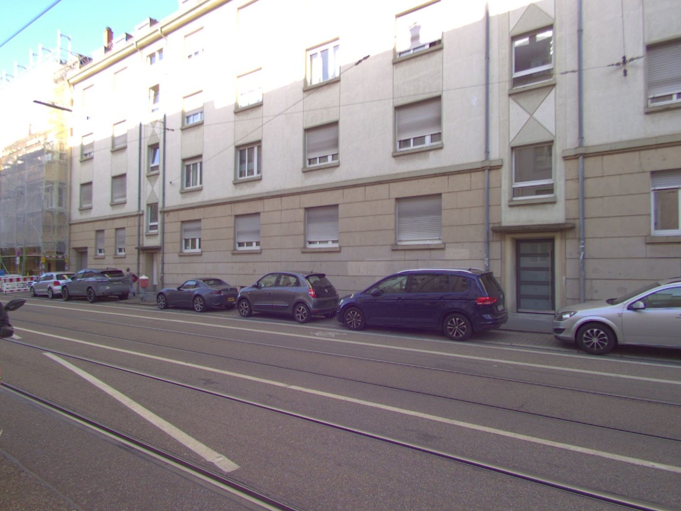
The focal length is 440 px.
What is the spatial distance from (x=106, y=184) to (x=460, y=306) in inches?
975

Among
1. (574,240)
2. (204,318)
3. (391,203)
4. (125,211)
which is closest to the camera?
(574,240)

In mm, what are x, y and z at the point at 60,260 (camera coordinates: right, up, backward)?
(-19302, -315, -28931)

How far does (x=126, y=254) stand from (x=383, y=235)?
56.5 ft

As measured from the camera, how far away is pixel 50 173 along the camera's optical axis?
98.2 feet

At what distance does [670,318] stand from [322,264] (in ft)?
36.8

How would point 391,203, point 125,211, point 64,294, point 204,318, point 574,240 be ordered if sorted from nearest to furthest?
point 574,240 < point 204,318 < point 391,203 < point 64,294 < point 125,211

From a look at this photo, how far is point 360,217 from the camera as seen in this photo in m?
16.7

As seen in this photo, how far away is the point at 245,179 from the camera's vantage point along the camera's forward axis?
20492 mm

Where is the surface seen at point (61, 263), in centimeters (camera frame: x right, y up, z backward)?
(-2033, -58, -3055)

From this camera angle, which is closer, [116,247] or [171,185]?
[171,185]

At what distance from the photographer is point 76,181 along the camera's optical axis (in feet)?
96.0

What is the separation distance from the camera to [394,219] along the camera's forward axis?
628 inches

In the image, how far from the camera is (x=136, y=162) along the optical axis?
2526 cm

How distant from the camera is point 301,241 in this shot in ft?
59.6

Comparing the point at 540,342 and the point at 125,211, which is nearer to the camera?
the point at 540,342

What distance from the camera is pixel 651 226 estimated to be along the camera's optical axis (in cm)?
1200

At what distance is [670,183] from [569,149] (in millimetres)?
2432

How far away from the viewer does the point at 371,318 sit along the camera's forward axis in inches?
463

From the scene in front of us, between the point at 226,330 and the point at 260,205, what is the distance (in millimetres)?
9288

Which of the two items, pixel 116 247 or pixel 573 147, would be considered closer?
pixel 573 147

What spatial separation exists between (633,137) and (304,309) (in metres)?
9.90

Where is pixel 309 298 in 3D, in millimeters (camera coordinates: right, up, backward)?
(-950, -1247, -13111)
